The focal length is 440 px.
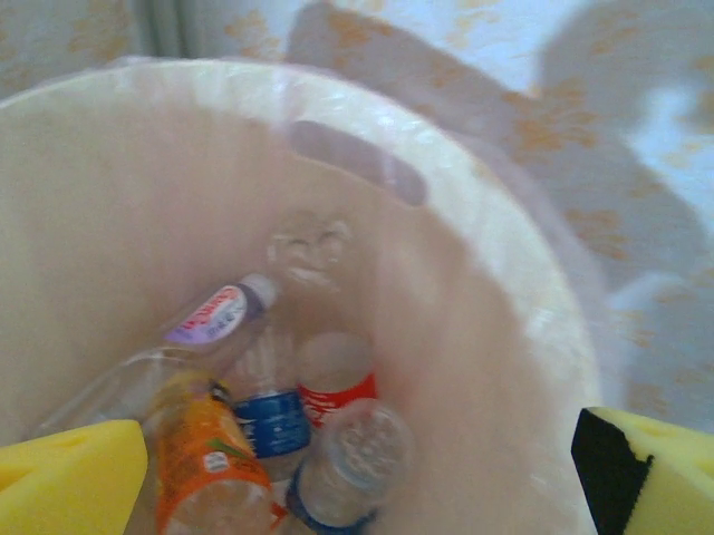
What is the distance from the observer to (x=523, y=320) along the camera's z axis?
19.7 centimetres

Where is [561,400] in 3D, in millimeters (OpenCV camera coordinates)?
(80, 50, 166)

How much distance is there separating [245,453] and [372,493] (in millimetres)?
80

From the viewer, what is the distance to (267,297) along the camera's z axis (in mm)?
337

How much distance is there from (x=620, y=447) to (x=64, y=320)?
26.4 cm

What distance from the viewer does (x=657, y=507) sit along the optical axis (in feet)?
0.222

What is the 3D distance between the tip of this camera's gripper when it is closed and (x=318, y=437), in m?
0.217

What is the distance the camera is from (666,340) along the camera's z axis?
0.335m

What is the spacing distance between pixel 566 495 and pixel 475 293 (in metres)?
0.106

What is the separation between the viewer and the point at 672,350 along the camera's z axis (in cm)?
33.9

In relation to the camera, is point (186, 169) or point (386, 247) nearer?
point (186, 169)

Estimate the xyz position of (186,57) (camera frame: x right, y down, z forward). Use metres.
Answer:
(-0.139, -0.178, 0.366)

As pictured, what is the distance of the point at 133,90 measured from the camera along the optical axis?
0.200 m

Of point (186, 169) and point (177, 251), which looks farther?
point (177, 251)

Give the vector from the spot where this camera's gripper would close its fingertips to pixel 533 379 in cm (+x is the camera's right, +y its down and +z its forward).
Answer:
(7.5, 1.2, 8.9)

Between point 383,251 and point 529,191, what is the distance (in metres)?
0.118

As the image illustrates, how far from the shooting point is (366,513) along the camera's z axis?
0.937ft

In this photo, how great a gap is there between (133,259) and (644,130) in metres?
0.302

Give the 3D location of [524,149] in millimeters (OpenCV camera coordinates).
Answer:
(114, -78, 288)

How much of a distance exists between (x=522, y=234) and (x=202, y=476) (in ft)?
0.681

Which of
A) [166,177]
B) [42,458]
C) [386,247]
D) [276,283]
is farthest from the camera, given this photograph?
[276,283]

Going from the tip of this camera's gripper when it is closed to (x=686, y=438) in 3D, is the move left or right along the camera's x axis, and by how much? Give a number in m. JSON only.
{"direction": "right", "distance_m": 0.055}

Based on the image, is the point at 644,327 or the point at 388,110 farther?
the point at 644,327

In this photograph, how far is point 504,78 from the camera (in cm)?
26.2

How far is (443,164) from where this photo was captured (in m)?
0.221

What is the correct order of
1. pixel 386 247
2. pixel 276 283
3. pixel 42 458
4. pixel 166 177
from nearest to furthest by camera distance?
1. pixel 42 458
2. pixel 166 177
3. pixel 386 247
4. pixel 276 283

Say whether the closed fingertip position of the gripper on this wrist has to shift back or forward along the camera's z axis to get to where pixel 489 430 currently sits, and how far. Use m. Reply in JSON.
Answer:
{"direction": "forward", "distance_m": 0.109}
